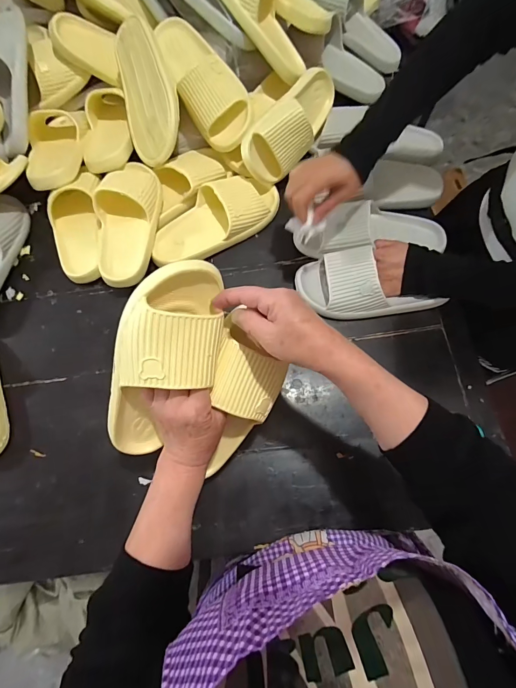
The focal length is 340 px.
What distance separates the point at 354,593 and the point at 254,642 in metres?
0.091

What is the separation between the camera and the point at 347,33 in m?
0.746

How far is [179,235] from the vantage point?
1.981 ft

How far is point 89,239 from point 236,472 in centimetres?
47.5

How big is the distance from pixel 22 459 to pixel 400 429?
0.520 m

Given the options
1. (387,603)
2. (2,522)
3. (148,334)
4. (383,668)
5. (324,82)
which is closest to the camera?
(383,668)

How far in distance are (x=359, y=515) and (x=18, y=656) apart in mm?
1355

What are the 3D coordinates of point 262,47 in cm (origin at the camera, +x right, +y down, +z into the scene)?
(0.9, -53.9, 61.4)

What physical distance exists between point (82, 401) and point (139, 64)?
594 millimetres

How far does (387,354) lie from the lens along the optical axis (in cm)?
56.1

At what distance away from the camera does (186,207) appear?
621 mm

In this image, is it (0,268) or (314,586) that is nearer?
(314,586)

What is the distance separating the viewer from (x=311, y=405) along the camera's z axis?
20.66 inches

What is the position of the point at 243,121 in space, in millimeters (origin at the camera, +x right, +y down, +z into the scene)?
(-27, -405, 615)

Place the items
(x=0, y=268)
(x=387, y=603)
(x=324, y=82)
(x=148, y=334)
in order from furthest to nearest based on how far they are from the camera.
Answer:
(x=324, y=82) > (x=0, y=268) > (x=148, y=334) > (x=387, y=603)

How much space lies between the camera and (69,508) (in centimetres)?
48.3

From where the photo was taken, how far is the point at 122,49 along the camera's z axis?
2.031 feet

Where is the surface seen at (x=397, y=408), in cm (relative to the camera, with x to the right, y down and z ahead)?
(12.6, 5.8, 30.5)

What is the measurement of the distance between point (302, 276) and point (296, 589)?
17.66 inches

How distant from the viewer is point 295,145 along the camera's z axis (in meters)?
0.594

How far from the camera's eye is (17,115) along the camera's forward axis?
1.975 feet

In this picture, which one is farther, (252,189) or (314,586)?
(252,189)
